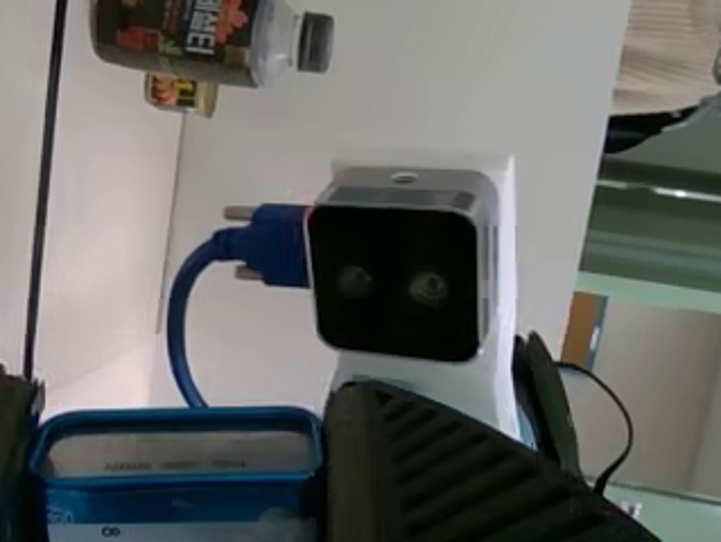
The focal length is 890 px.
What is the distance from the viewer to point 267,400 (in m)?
0.855

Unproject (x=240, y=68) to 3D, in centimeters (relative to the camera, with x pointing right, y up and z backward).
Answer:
(-8.0, 13.3, -58.3)

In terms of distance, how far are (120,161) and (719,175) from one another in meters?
2.003

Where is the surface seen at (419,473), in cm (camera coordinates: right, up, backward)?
(0.6, -2.3, -9.9)

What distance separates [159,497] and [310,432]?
0.071 feet

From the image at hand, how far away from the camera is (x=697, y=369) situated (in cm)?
249.6

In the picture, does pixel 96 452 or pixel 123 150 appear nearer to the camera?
pixel 96 452

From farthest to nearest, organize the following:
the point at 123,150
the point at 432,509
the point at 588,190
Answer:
the point at 588,190, the point at 123,150, the point at 432,509

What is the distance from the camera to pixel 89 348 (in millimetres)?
678

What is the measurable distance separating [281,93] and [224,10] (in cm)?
24.9

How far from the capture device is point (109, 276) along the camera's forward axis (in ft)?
2.295

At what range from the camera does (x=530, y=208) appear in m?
0.826

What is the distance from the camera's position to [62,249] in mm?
601

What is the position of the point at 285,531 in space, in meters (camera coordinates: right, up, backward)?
(-0.009, -0.032, -0.107)

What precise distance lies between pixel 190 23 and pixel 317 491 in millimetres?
520

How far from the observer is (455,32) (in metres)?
0.815

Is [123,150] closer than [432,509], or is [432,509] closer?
[432,509]

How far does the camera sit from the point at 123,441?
0.362ft

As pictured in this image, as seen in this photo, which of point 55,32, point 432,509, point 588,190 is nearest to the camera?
point 432,509

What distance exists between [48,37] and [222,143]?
30.7 cm

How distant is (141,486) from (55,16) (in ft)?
1.640

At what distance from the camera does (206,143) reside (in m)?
0.832
